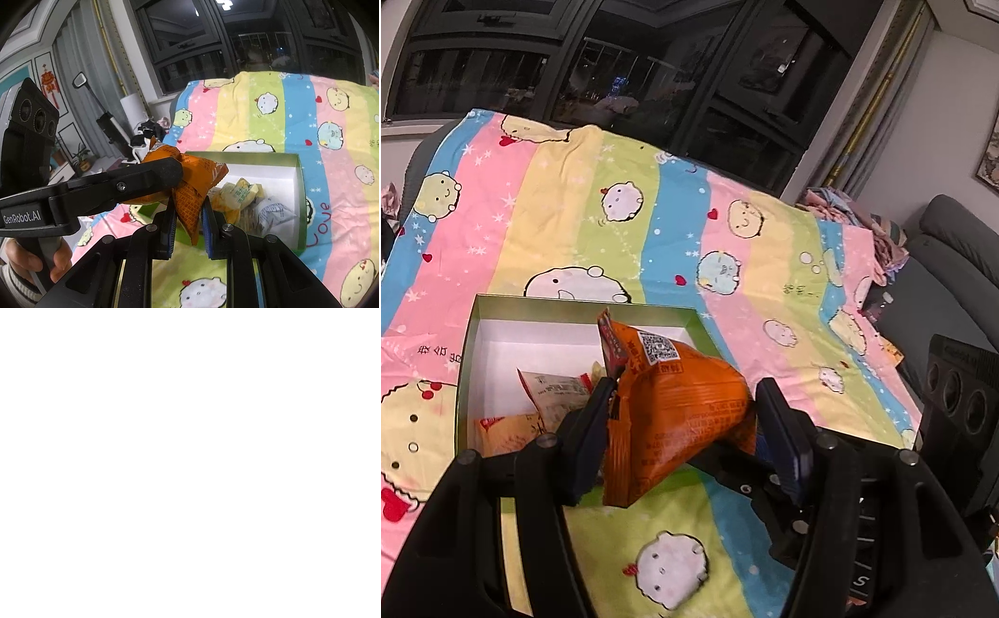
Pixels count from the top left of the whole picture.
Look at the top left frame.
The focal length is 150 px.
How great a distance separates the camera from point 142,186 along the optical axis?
7.2cm

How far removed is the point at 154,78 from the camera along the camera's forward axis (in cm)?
113.7

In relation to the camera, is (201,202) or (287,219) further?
(287,219)

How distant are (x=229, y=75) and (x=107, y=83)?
3.702 feet

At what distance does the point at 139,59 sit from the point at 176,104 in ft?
2.82

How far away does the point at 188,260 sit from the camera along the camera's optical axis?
21.3 centimetres

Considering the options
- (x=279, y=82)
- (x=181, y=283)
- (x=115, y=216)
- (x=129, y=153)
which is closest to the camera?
(x=181, y=283)

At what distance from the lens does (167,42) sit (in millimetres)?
927

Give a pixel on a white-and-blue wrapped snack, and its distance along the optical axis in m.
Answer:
[275,213], 0.187 m

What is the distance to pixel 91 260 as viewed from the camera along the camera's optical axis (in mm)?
47

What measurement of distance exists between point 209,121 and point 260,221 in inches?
15.94

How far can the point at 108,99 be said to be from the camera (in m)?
1.26

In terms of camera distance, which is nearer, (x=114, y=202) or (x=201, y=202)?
(x=114, y=202)

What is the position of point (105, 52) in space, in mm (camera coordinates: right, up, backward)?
(-747, 997, -876)

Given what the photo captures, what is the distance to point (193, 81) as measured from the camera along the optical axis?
605mm

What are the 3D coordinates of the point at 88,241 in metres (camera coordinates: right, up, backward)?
(-0.255, -0.201, -0.266)

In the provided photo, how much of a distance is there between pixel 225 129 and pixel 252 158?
8.71 inches

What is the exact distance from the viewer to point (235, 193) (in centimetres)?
19.9
